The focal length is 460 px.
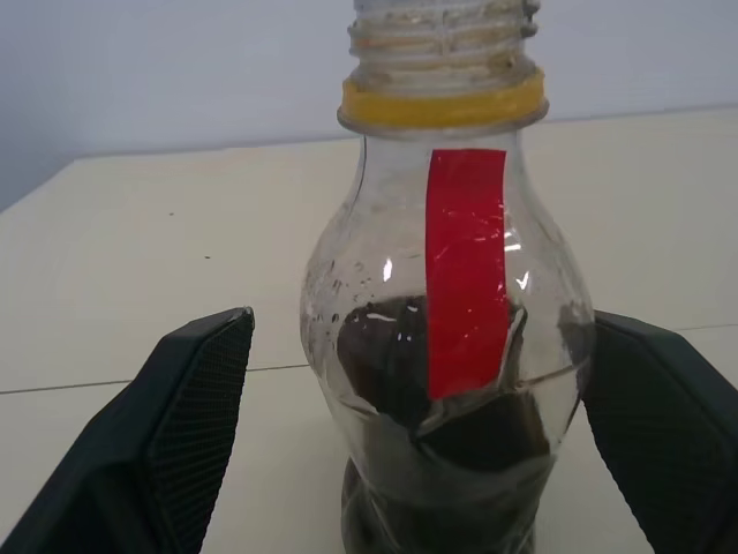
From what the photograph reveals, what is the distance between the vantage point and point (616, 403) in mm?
79

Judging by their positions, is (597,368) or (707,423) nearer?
(707,423)

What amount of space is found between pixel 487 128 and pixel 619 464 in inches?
2.44

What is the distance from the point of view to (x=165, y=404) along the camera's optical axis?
0.204ft

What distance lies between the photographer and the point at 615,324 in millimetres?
80

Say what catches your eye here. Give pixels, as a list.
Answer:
- dark drink (462,451)

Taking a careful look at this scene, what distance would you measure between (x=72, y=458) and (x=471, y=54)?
3.04 inches

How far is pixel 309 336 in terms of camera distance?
0.099 meters

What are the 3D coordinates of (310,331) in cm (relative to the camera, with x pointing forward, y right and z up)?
(9.9, -1.2, -1.1)

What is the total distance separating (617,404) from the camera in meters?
0.079

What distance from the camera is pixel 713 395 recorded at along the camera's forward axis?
0.062 metres

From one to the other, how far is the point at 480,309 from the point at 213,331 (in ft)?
0.149

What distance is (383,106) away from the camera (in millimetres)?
70

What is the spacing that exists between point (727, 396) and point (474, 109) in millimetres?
54

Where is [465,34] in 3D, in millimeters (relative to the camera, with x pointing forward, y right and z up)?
(64, 14, 36)

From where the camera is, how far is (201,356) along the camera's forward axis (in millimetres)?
72
